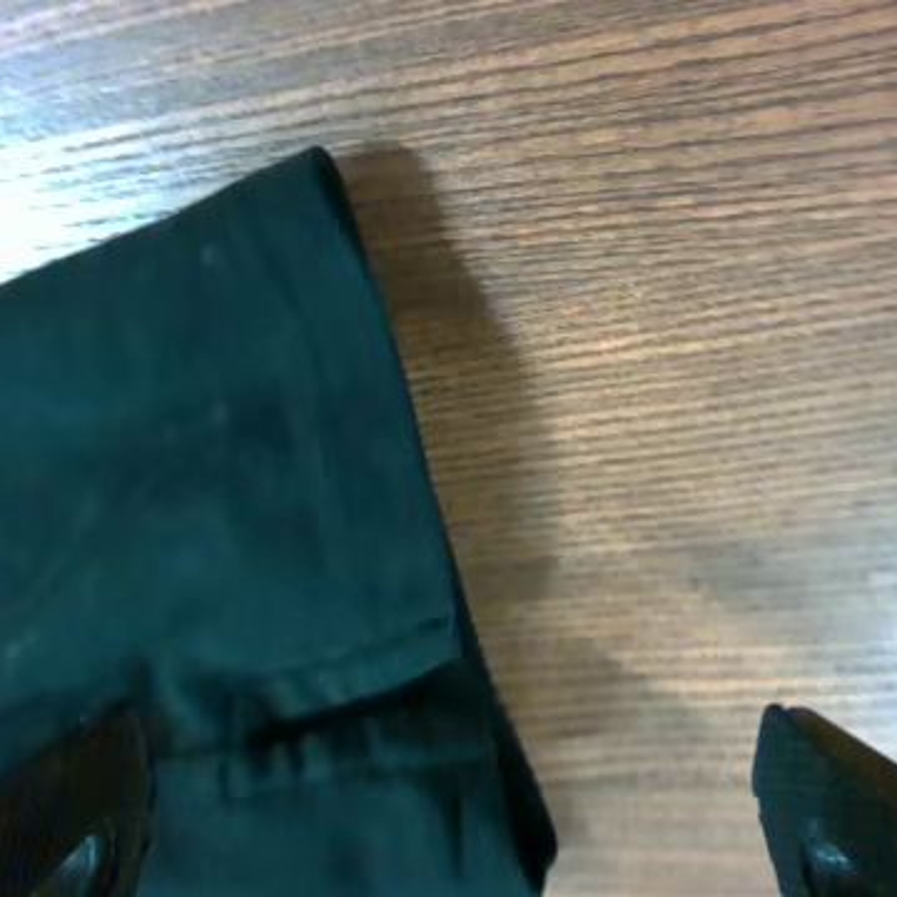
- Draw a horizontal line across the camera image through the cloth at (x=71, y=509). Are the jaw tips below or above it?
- below
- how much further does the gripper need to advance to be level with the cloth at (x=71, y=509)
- ~7.6 cm
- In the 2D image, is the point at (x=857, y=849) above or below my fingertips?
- below
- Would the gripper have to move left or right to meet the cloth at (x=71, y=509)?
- left
